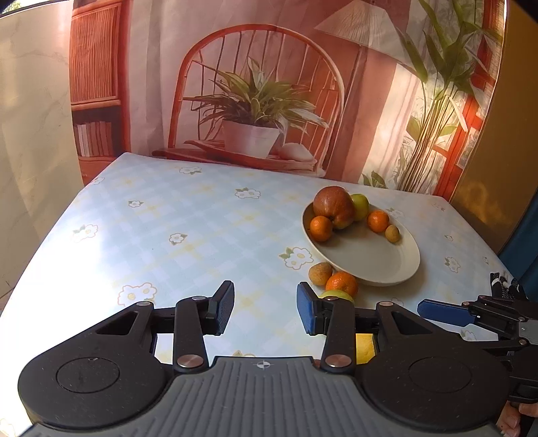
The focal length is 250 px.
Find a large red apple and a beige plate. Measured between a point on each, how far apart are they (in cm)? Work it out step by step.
Large red apple: pixel (333, 202), depth: about 35.5 cm
Beige plate: pixel (357, 251), depth: about 35.5 cm
Offset in the image plane: about 8.1 cm
Depth offset = 35.5 - 35.5 = 0.0 cm
Distance = sqrt(offset in the image plane^2 + depth offset^2) = sqrt(8.1^2 + 0.0^2) = 8.1 cm
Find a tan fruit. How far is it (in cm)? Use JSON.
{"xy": [320, 272], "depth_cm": 28.5}
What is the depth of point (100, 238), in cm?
29.7
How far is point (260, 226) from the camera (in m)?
0.37
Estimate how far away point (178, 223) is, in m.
0.35
